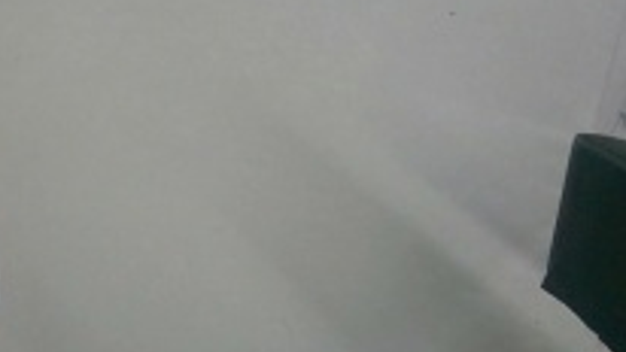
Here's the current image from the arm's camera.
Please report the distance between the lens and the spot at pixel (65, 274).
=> The spot at pixel (65, 274) sits about 16.2 cm away.
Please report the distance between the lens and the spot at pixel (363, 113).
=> The spot at pixel (363, 113) sits about 16.3 cm away.
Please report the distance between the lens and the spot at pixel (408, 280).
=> The spot at pixel (408, 280) sits about 14.3 cm away.
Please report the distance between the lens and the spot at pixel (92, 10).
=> The spot at pixel (92, 10) sits about 20.1 cm away.
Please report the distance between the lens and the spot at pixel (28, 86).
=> The spot at pixel (28, 86) sits about 19.3 cm away.
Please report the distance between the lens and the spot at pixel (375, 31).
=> The spot at pixel (375, 31) sits about 17.3 cm away.
